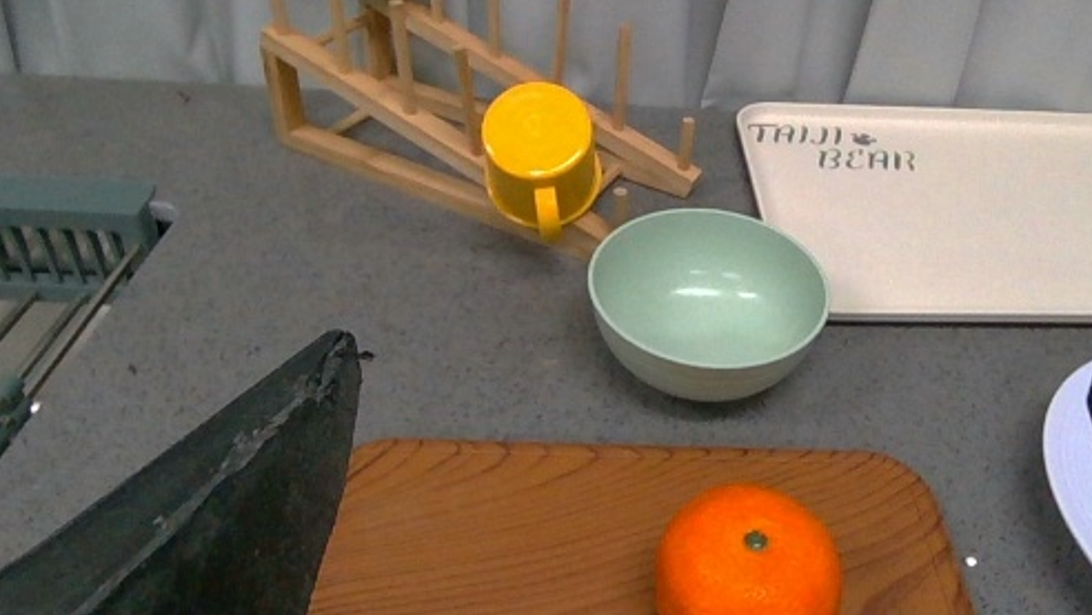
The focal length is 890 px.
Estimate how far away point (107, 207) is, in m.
0.606
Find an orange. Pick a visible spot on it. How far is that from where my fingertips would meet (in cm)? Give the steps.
Where the fingertips would meet: at (725, 365), depth: about 10.2 cm
Orange: at (749, 589), depth: about 32.0 cm
Ahead = object depth - fingertip depth = 32.0 - 10.2 = 21.8 cm
Right of the fingertips: about 3.1 cm
Down from the fingertips: about 12.1 cm
Total distance = sqrt(ahead^2 + right^2 + down^2) = sqrt(21.8^2 + 3.1^2 + 12.1^2) = 25.1 cm
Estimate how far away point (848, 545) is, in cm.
41.2
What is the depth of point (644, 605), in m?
0.381
